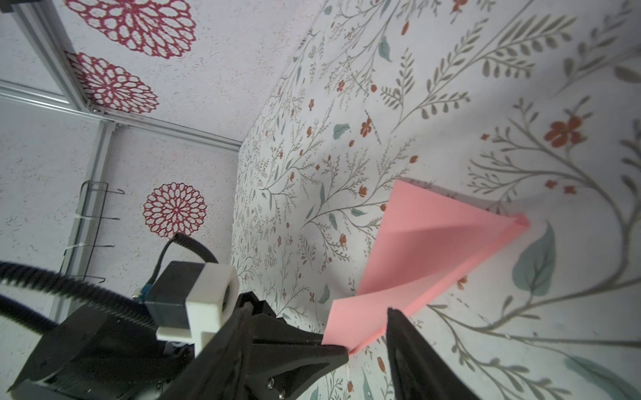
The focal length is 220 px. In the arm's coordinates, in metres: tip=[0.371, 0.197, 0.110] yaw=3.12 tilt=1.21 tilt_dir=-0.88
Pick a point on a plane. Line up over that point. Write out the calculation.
Plane: pixel (427, 249)
Where the gripper would land: (446, 305)
Gap right in the image ≈ -0.007 m
Gap up in the image ≈ 0.033 m
Image right, in the arm's axes = (cos(yaw), sin(yaw)) = (cos(3.12), sin(3.12)) = (-1.000, 0.022)
Image up, in the arm's axes = (-sin(yaw), cos(yaw)) = (-0.022, -1.000)
Move = gap right * image right + gap up * image up = -0.007 * (-1.000, 0.022) + 0.033 * (-0.022, -1.000) = (0.006, -0.033) m
Goal = tip + move = (0.371, 0.197) + (0.006, -0.033) = (0.377, 0.164) m
Length of the move = sqrt(0.006^2 + (-0.033)^2) = 0.034 m
Lined up already (within 0.02 m)? 0.034 >= 0.02, so no
